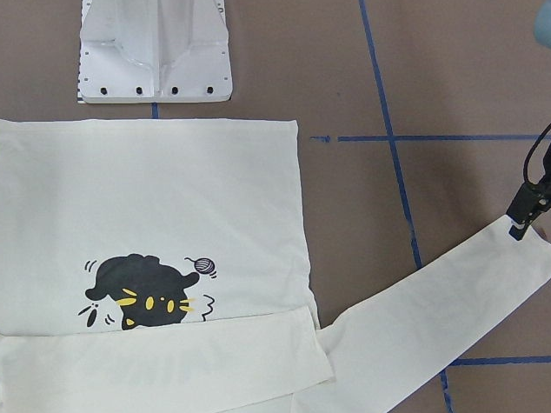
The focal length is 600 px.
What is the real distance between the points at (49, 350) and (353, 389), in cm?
42.4
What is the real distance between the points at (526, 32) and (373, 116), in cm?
38.1
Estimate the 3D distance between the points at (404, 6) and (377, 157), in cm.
37.4
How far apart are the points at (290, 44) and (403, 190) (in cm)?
36.3
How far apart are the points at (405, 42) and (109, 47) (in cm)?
54.9
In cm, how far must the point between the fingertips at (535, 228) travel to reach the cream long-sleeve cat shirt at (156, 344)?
61.5
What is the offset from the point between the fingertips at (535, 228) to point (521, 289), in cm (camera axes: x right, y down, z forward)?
-3.3, 9.6, -1.9
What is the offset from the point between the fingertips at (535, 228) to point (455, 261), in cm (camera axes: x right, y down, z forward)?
-12.8, 5.2, -0.8
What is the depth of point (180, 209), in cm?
94.2
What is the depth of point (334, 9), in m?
1.14
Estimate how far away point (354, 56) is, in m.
1.11
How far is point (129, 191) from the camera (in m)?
0.96
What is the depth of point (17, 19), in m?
1.10
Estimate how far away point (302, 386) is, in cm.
82.0
